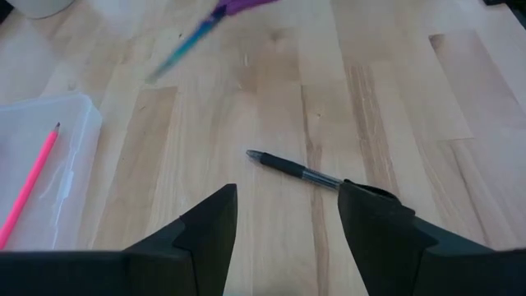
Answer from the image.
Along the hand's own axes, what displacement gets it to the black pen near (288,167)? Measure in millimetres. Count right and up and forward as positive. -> [9, -34, 111]
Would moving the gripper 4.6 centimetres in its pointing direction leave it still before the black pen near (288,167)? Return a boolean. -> true
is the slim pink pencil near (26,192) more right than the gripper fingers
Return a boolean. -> false
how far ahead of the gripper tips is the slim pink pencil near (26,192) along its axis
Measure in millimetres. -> 128
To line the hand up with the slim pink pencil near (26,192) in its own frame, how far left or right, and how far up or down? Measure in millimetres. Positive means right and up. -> [-241, -69]
